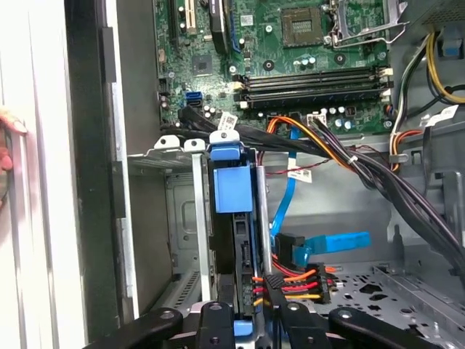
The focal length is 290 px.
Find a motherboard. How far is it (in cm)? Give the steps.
Location: (254, 59)
Endpoints: (158, 67), (388, 67)
Size in pixels = 388 - 158 = 230 px
True size ≈ 23.9 cm
Depth = focal length * true size / size in pixels = 290 * 23.9 / 230 = 30.1 cm
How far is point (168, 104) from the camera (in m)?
0.309
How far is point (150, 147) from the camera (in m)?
0.255
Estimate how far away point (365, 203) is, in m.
0.316
